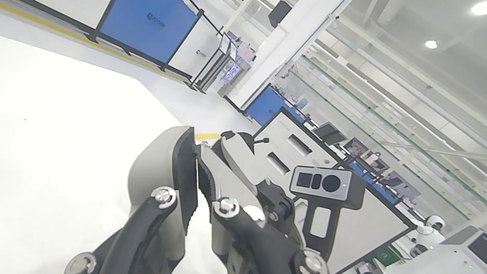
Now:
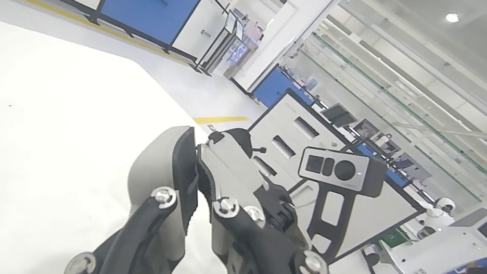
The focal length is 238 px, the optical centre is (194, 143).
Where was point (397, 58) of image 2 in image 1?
[382, 80]
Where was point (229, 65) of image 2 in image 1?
[223, 84]
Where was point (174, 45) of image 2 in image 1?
[170, 63]
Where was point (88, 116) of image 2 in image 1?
[99, 130]
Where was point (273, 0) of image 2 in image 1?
[265, 25]
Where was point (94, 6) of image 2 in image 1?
[94, 25]
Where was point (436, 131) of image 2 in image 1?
[423, 150]
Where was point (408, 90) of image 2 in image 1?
[394, 110]
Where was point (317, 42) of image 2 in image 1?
[307, 64]
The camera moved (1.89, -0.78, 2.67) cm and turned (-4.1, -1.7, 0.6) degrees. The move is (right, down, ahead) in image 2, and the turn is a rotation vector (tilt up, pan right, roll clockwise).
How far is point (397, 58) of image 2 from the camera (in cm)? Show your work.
Match in image 1: (382, 80)
Lens distortion: small
With the camera's turn undone = (382, 80) rotated by (4.1, 1.7, -0.6) degrees = (397, 57)
Shift in y = 57 - 58 = -1 px, too small to triangulate
Depth by eye ~ 429.4 cm
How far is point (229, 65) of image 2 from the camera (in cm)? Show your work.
Match in image 1: (223, 84)
Lens distortion: small
With the camera's turn undone = (223, 84) rotated by (4.1, 1.7, -0.6) degrees = (230, 65)
Shift in x = 230 - 229 = 1 px, too small to triangulate
Depth by eye ~ 418.9 cm
